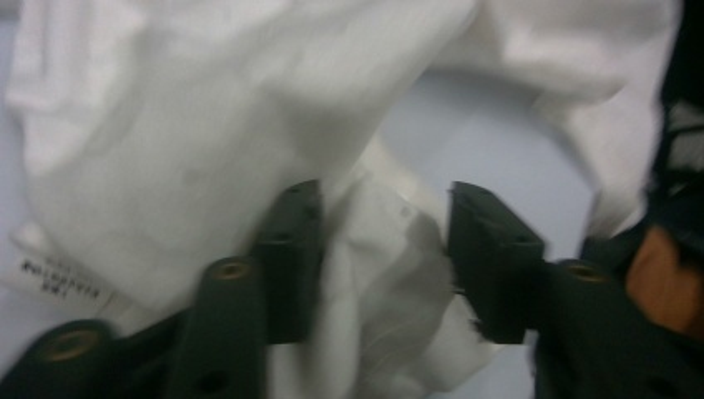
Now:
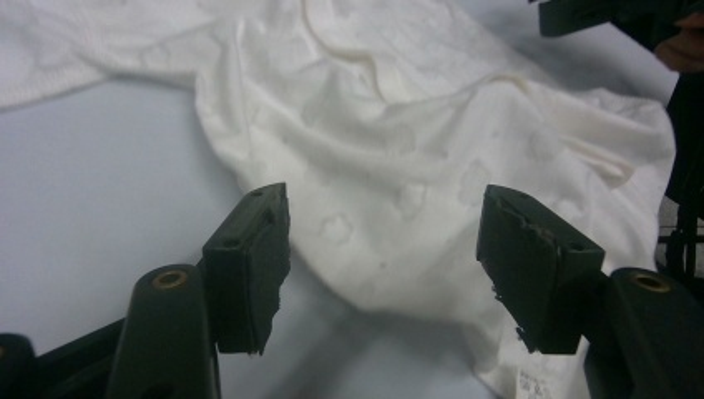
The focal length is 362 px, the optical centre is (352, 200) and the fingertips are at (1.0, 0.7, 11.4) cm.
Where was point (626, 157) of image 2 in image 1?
[617, 41]
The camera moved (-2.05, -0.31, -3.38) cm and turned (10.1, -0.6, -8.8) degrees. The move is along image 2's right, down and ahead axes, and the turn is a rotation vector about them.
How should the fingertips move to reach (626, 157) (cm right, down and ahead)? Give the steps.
Match in image 1: (617, 41)
Lens distortion: small
Without the rotation = (617, 41) rotated by (-10.1, 0.6, 8.8) degrees = (625, 151)
Parallax in y = 151 - 157 = -6 px, too small to triangulate
Estimated depth ≈ 21.3 cm
Right of the camera ≈ 16.4 cm
Down from the camera ≈ -2.6 cm
Offset = (right, down, depth) - fingertips = (16.4, -2.6, 21.3) - (1.0, 0.7, 11.4) = (15.4, -3.3, 9.9) cm
Between the fingers? no
